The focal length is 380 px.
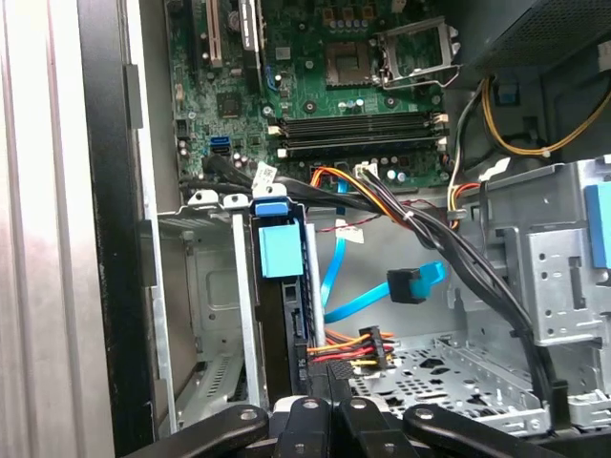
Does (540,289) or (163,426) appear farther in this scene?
(540,289)

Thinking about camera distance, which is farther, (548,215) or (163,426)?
(548,215)

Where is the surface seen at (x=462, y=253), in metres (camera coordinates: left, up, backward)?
(-0.108, -0.014, -0.257)

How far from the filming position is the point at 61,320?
33.8cm

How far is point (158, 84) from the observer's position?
0.298 m

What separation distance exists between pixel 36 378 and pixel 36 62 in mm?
287

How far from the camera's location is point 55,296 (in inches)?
13.30

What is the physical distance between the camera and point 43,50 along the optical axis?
0.345 m

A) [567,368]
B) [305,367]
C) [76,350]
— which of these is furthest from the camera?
[76,350]

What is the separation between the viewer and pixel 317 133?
0.333 meters

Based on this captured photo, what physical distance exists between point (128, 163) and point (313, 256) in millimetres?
103

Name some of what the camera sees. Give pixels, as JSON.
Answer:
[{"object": "loose blue cable", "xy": [410, 284]}]

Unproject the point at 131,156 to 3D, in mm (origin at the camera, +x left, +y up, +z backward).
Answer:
(81, 36, -177)

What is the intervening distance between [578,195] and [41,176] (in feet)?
1.357

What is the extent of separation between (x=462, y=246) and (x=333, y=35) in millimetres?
222

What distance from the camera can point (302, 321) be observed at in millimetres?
202

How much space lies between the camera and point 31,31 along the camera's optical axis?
1.133 feet

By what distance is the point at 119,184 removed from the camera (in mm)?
174
